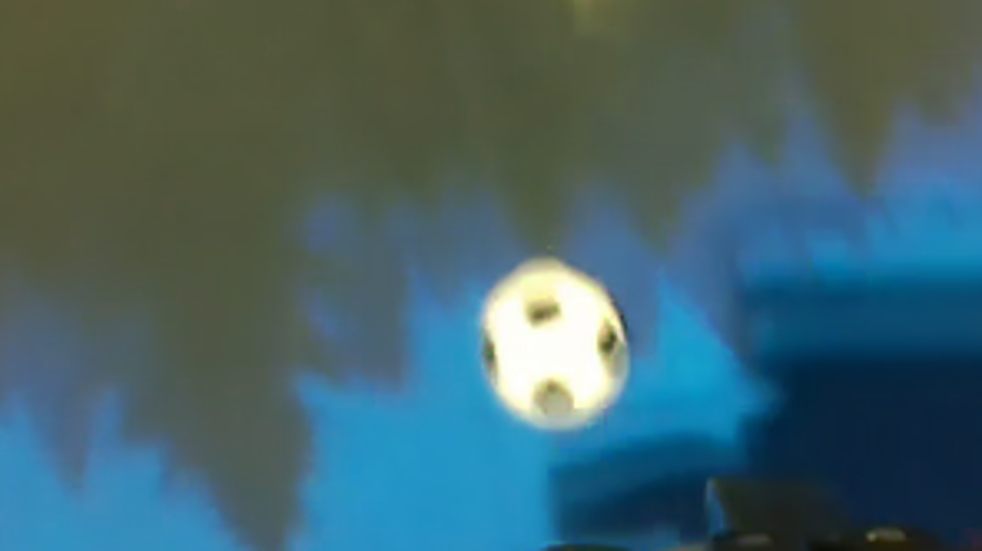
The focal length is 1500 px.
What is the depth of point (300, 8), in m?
0.388
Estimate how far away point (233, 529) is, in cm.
39.4
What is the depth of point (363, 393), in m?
0.390
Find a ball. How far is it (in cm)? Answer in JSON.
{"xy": [555, 346], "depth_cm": 35.5}
